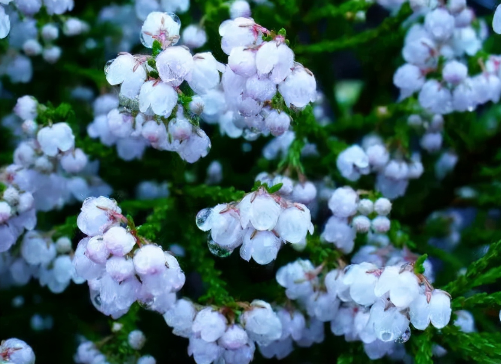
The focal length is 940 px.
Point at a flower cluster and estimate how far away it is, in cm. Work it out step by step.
Location: (368, 300)
Edges: (278, 282), (449, 315)
Size in pixels = √((449 - 278)² + (315 - 282)²) = 174 px
Actual size ≈ 1.6 cm
Distance from the camera = focal length × actual size / size in pixels = 940 × 1.6 / 174 = 8.6 cm
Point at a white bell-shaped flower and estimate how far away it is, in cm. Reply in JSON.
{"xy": [175, 65], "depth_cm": 8.2}
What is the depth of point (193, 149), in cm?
8.9
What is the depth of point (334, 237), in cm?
9.9
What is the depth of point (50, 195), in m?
0.10
